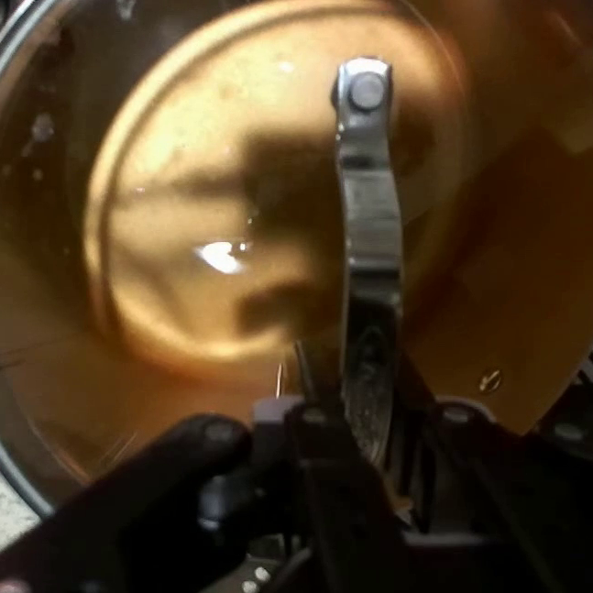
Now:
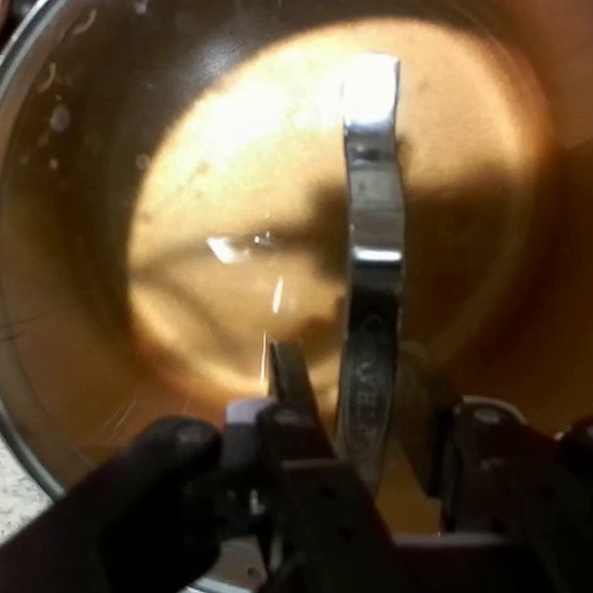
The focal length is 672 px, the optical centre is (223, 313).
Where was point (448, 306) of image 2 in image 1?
hidden
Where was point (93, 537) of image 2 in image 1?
on the gripper
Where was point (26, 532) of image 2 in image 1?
on the gripper
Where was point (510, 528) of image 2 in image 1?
on the gripper
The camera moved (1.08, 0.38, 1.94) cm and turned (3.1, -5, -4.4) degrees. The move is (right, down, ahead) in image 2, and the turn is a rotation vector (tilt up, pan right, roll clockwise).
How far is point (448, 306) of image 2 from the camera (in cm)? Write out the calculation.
Match in image 1: hidden, so can't triangulate
Depth by eye ~ 32.9 cm
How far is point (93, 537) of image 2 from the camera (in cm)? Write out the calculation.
Match in image 1: it moves with the camera, so can't triangulate
Depth by eye ~ 9.3 cm
